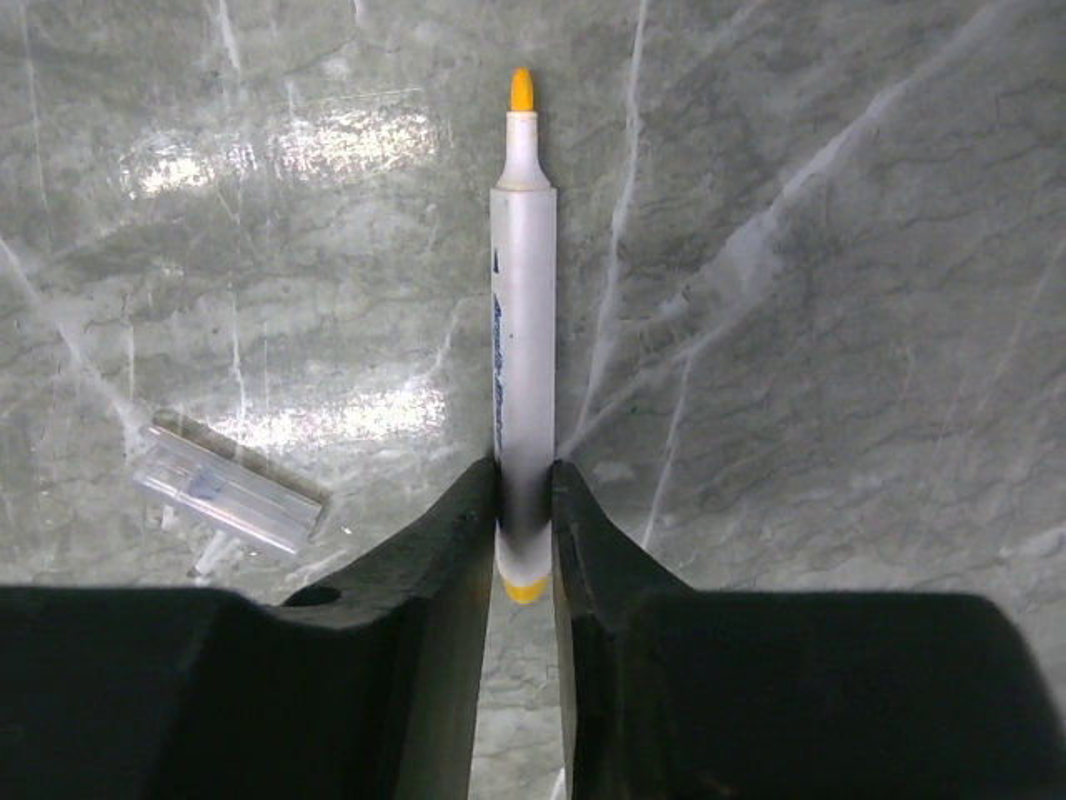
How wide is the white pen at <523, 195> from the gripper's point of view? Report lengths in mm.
12 millimeters.

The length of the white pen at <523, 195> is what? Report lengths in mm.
111 millimeters.

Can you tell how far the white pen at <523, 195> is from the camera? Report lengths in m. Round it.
0.12 meters.

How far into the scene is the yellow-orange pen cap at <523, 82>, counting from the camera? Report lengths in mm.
117 millimeters.

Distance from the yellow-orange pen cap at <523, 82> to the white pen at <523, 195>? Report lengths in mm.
20 millimeters.

